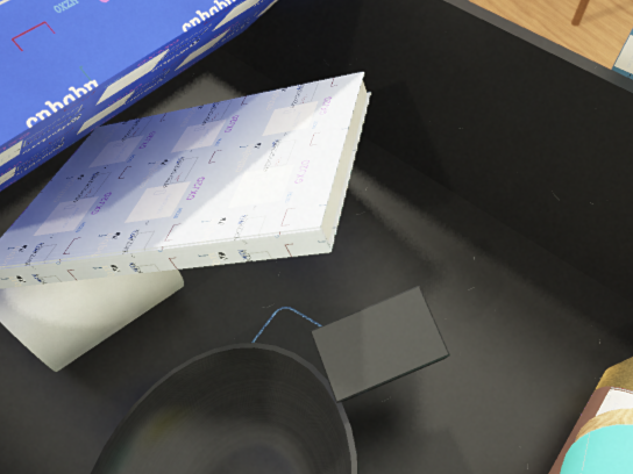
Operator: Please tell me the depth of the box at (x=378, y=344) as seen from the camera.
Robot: approximately 11.0 inches
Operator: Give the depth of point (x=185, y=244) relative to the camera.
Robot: approximately 10.8 inches
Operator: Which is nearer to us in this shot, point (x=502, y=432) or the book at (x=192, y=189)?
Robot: the book at (x=192, y=189)
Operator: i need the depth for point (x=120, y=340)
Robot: approximately 16.0 inches
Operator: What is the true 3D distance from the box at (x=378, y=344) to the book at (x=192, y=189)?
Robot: approximately 5.1 inches
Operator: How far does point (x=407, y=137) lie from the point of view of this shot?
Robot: approximately 18.1 inches
